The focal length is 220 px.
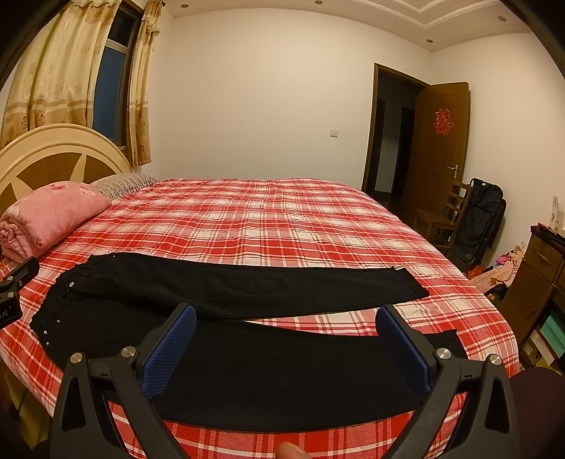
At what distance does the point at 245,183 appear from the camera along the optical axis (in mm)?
1391

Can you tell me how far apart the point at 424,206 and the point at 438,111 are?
1.240 meters

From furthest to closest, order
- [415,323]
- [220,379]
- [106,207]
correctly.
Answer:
[106,207] > [415,323] > [220,379]

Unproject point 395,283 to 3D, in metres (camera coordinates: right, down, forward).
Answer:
(0.271, 0.100, 0.478)

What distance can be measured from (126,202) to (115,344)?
92.7 cm

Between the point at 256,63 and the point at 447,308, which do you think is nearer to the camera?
the point at 447,308

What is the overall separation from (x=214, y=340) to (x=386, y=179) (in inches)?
176.29

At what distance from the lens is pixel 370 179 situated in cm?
380.5

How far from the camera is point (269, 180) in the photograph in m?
1.511

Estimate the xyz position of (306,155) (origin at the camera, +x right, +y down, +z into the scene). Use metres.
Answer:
(0.240, -0.962, 2.237)

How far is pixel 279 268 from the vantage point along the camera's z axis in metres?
0.511

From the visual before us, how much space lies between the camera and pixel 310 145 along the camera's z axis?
2.194 metres

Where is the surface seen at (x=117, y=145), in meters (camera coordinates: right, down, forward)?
(-1.457, -0.844, 1.324)

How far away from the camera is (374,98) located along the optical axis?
195.9 centimetres

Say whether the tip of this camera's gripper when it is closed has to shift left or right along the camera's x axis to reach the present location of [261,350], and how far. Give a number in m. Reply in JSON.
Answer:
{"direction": "left", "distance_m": 0.036}

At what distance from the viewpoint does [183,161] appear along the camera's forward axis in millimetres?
2099

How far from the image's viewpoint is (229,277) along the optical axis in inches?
18.33

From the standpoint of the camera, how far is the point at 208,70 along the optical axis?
5.455 ft

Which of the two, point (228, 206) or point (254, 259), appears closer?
point (254, 259)

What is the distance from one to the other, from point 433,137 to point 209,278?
2819 mm

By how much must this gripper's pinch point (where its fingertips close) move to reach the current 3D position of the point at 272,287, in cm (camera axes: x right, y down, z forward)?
(-2.7, 5.6, 31.6)

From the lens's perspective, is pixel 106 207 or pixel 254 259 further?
pixel 106 207

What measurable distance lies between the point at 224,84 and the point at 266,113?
0.588 metres

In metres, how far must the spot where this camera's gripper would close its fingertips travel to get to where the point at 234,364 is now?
0.211

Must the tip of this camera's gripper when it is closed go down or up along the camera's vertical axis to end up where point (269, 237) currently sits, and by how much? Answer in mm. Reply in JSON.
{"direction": "up", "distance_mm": 53}

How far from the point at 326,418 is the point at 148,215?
2.902ft

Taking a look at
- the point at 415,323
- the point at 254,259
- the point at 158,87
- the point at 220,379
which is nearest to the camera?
the point at 220,379
